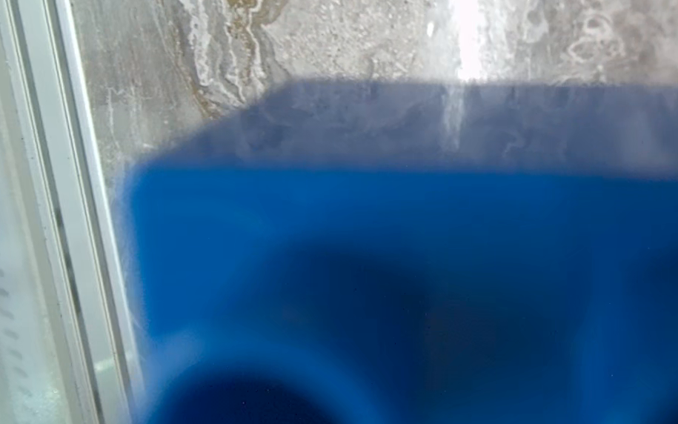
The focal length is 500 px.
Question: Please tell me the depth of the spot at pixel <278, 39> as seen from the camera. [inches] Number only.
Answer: 6.2

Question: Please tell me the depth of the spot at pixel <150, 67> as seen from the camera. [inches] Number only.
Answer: 8.0

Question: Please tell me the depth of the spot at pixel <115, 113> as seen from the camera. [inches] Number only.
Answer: 8.9

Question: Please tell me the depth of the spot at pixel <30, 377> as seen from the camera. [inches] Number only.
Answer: 13.7

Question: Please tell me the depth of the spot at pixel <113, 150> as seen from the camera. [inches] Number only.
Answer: 9.2

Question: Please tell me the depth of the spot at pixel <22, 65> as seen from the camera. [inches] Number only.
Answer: 10.4

